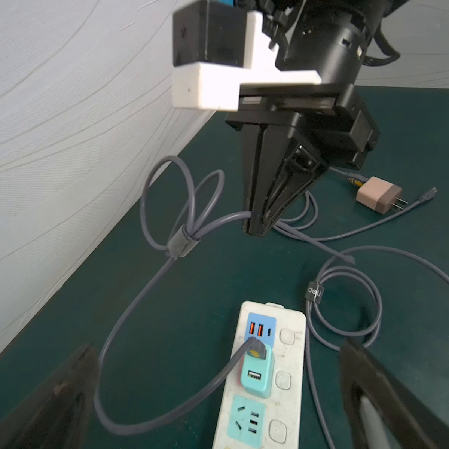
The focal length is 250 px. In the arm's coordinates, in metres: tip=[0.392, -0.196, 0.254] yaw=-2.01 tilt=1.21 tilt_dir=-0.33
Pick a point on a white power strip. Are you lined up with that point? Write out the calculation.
White power strip: pixel (255, 423)
Spot straight below the gripper: (264, 419)
Gap right in the picture ≈ -0.010 m
Gap up in the picture ≈ -0.002 m
Picture right, in the arm's axes = (cos(yaw), sin(yaw)) = (cos(-2.01), sin(-2.01)) = (-0.425, -0.905)
Picture up, in the arm's axes = (-sin(yaw), cos(yaw)) = (0.905, -0.425)
Move = gap right × picture right + gap up × picture up = -0.010 × (-0.425, -0.905) + (-0.002) × (0.905, -0.425) = (0.002, 0.010) m
Goal = tip + move = (0.392, -0.196) + (0.002, 0.010) = (0.394, -0.186) m
Distance to move = √(0.002² + 0.010²) = 0.010 m
Lined up (within 0.02 m)? 0.010 < 0.02, so yes
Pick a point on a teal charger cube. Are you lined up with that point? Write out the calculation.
Teal charger cube: pixel (257, 368)
Spot straight below the gripper: (264, 419)
Gap right in the picture ≈ 0.002 m
Gap up in the picture ≈ 0.035 m
Picture right, in the arm's axes = (cos(yaw), sin(yaw)) = (cos(-2.01), sin(-2.01)) = (-0.425, -0.905)
Picture up, in the arm's axes = (-sin(yaw), cos(yaw)) = (0.905, -0.425)
Move = gap right × picture right + gap up × picture up = 0.002 × (-0.425, -0.905) + 0.035 × (0.905, -0.425) = (0.031, -0.017) m
Goal = tip + move = (0.392, -0.196) + (0.031, -0.017) = (0.423, -0.213) m
Distance to move = √(0.031² + (-0.017)²) = 0.035 m
Lined up (within 0.02 m)? 0.035 ≥ 0.02, so no
